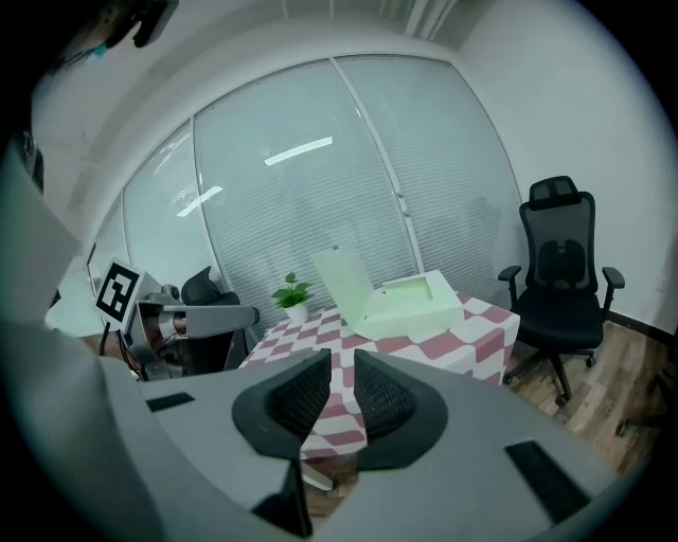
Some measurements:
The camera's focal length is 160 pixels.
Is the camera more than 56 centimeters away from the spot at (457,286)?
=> yes
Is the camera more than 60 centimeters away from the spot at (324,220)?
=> yes
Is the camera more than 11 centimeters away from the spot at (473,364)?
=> yes
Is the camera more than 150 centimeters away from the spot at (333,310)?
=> no
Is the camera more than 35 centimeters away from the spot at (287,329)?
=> yes
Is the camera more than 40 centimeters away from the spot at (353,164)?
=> yes
